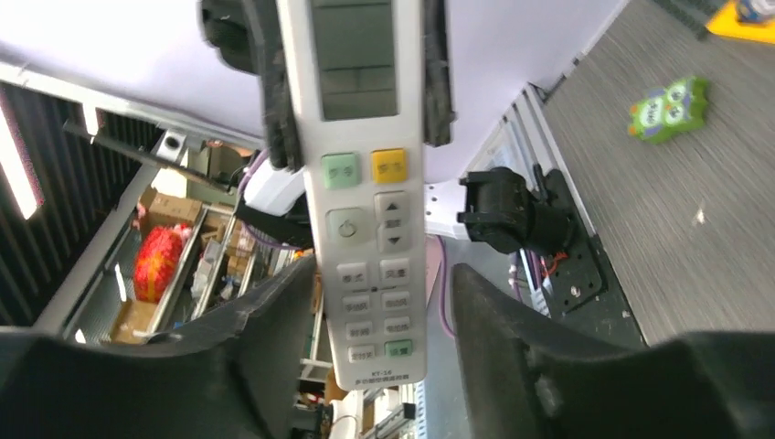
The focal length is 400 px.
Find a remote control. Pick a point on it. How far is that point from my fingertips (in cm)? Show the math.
Where the fingertips would meet: at (381, 265), depth ≈ 14.9 cm
Remote control: at (354, 48), depth ≈ 9.9 cm
Forward = object depth - fingertip depth = 9.9 - 14.9 = -5.0 cm
Right of the fingertips ≈ -0.6 cm
Down from the fingertips ≈ -6.0 cm
Distance = √(forward² + right² + down²) = √((-5.0)² + (-0.6)² + (-6.0)²) = 7.8 cm
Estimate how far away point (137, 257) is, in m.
3.613
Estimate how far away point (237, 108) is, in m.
0.728
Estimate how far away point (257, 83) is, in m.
0.689
